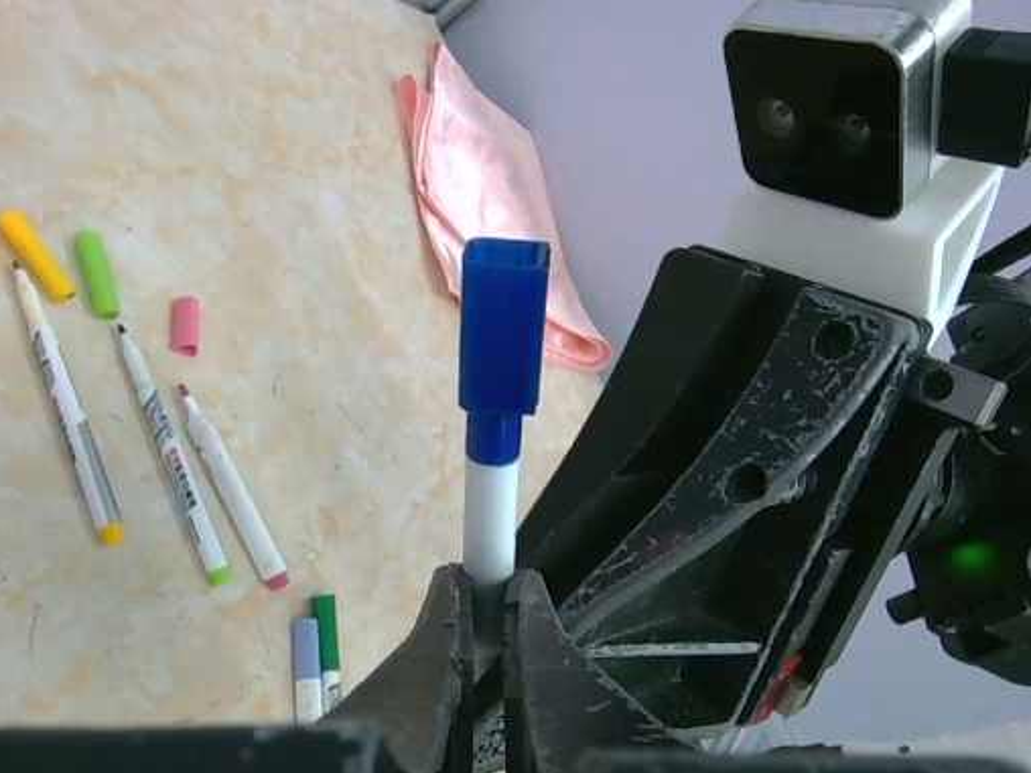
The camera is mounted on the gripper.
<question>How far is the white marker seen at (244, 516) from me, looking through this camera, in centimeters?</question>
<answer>39.4 cm.</answer>
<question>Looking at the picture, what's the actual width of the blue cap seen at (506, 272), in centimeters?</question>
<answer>1.1 cm.</answer>
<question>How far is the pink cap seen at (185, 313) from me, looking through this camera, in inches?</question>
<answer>16.1 in.</answer>
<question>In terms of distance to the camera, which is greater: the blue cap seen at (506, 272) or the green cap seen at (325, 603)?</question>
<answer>The green cap.</answer>
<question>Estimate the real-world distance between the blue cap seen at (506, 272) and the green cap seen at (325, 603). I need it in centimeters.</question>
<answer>32.9 cm.</answer>
